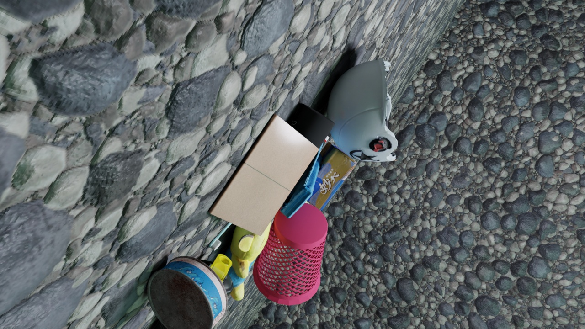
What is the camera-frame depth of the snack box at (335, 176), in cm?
114.9
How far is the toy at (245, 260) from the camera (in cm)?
98.1
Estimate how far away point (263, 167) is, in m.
0.78
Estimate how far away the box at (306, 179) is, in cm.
100.2
